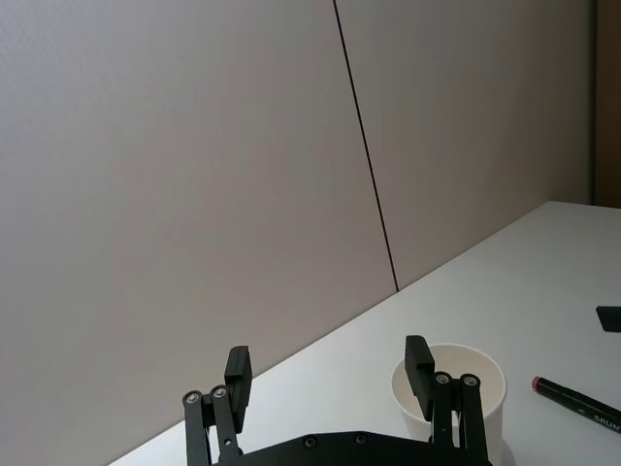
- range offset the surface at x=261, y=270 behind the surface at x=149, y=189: 8.5 cm.
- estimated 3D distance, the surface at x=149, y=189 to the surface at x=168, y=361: 21.5 cm.
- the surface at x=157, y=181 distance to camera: 43.2 cm.
